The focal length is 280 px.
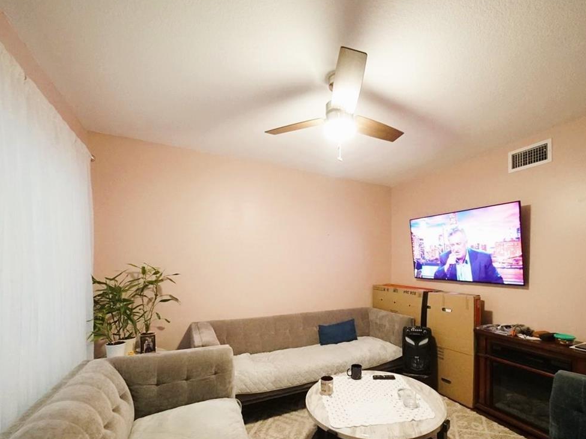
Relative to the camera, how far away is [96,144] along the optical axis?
9.80 feet

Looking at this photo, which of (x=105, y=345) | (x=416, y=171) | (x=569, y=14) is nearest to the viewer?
(x=569, y=14)

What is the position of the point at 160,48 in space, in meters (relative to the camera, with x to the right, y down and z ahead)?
(-0.64, -0.86, 1.77)

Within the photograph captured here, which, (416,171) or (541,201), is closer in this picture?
(541,201)

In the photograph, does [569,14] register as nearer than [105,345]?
Yes

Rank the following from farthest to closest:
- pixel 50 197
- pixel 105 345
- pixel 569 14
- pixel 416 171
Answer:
pixel 416 171 > pixel 105 345 > pixel 50 197 > pixel 569 14

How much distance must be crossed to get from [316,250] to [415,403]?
2209 millimetres

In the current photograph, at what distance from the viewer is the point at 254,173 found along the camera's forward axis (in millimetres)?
3394

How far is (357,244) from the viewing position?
3.71 metres

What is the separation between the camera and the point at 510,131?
7.48 feet

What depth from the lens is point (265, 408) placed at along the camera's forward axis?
8.07 feet

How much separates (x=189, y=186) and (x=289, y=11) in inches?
82.9

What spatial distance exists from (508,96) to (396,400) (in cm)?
222

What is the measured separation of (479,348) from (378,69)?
2.46m

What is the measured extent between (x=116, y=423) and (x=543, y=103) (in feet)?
10.9

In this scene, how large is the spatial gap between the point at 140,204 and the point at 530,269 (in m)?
3.77

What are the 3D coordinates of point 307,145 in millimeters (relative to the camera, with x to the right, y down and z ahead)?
(218, -665, 2859)

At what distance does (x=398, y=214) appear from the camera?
3.78 m

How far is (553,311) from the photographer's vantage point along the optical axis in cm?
194

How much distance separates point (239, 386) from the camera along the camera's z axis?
2.22 meters

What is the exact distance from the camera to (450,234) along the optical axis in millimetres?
2836

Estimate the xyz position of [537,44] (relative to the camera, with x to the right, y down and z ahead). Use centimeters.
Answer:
(132, -90, 140)

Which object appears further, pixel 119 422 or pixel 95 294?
pixel 95 294
